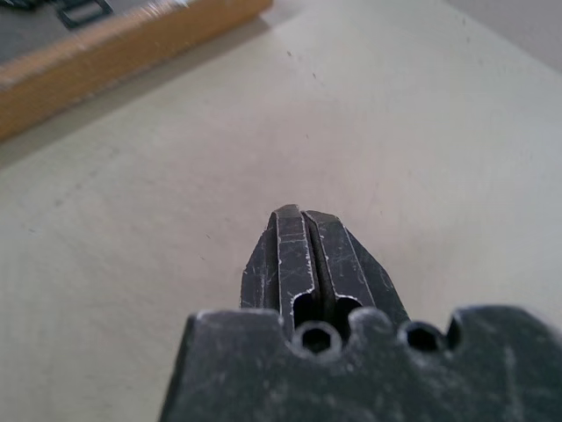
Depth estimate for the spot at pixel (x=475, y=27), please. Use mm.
About 192 mm from the camera.

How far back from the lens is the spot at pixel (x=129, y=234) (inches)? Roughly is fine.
Depth: 5 in.

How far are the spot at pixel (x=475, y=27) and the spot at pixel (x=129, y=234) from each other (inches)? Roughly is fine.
I get 8 in.

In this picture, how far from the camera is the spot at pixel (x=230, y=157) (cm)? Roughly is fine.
Looks like 15 cm.

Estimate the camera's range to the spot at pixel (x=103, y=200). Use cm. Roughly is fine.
Depth: 13 cm.

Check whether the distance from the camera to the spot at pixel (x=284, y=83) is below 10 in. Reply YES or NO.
YES

